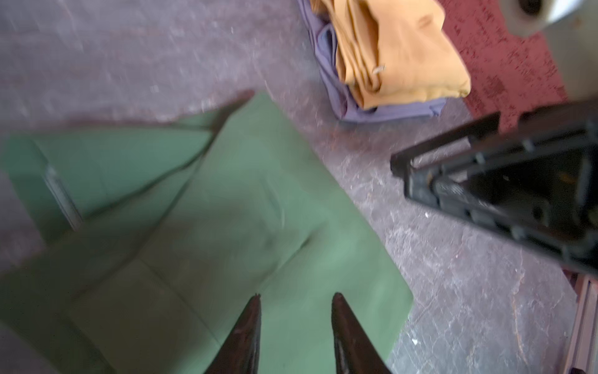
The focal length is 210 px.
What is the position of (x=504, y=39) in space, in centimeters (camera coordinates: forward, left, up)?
(41.2, -40.8, 26.8)

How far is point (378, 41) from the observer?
23.6 cm

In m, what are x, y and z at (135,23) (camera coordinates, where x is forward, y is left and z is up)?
(0.193, 0.149, 0.140)

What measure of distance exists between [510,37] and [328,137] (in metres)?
0.459

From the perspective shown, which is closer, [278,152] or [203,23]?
[278,152]

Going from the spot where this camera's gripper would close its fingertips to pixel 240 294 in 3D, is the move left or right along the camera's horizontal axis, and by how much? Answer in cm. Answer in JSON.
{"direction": "left", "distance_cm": 4.0}

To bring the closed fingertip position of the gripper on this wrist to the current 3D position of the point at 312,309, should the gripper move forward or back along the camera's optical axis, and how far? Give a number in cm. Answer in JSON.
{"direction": "forward", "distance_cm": 6.0}

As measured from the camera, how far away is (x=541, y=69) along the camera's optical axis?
385mm

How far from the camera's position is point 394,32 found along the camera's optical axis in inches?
9.74

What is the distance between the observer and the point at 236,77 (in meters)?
0.221

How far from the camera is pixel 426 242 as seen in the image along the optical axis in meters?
0.266

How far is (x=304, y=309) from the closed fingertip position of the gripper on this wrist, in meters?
0.068

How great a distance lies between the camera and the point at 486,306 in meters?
0.277

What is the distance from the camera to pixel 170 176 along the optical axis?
0.497 ft

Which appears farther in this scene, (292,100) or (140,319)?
(292,100)

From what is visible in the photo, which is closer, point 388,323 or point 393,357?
point 388,323

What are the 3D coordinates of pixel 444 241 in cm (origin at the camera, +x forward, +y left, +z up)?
(28.1, -19.8, -7.0)

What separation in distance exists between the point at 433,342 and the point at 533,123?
233 millimetres

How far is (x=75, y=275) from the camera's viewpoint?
0.413 ft

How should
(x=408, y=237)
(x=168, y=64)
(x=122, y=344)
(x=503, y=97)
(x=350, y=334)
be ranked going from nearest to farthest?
(x=350, y=334) → (x=122, y=344) → (x=168, y=64) → (x=408, y=237) → (x=503, y=97)

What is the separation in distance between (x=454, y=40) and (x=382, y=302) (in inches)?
22.46

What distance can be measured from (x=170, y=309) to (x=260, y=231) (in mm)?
72

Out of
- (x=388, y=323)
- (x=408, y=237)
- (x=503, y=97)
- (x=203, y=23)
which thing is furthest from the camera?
(x=503, y=97)

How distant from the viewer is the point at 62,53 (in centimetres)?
16.2

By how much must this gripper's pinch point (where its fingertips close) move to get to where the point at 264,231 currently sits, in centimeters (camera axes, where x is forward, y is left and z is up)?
(6.6, 2.5, 1.7)

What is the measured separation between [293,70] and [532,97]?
1.582ft

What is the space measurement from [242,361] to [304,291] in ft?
0.323
